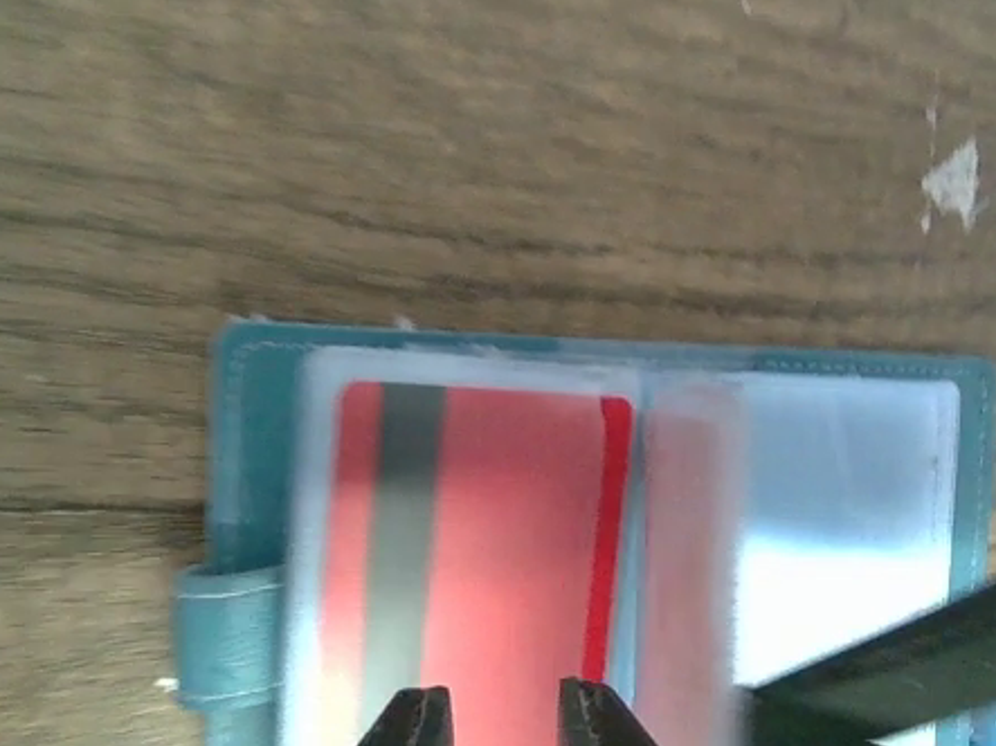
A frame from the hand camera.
(1) If the picture stays fixed, which way must the frame move to put the open card holder seen at (x=239, y=547) in the centre, left or right?
Solution: left
(2) Stitching this image onto the left end of a panorama, would the open card holder seen at (x=239, y=547) sit nearer the stitch line than the far edge?
Solution: no
